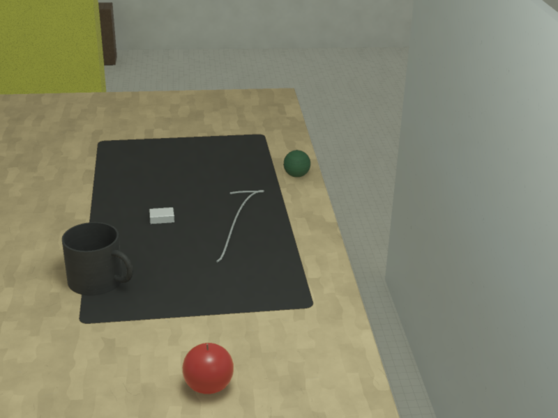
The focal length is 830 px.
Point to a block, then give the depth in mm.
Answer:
[162, 215], 1552 mm

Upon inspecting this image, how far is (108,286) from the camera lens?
1.364 m

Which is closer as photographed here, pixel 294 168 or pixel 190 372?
pixel 190 372

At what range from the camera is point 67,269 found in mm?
1356

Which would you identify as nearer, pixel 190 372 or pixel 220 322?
pixel 190 372

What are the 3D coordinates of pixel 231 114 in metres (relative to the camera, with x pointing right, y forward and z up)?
(-0.114, 1.992, 0.226)

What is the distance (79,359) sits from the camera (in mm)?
1227

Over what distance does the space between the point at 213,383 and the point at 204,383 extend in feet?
0.040

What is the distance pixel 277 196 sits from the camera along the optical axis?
65.19 inches

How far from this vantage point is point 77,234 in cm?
139.1

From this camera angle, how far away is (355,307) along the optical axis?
134.8cm

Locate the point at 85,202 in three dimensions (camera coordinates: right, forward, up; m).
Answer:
(-0.377, 1.620, 0.013)

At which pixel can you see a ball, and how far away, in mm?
(296, 163), 1689 mm

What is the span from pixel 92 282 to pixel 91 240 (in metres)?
0.091

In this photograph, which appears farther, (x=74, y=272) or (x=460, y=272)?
(x=460, y=272)

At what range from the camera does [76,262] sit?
1.330m

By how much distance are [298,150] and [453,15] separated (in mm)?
446

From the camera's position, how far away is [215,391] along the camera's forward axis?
1.146 m

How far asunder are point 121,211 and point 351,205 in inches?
55.20
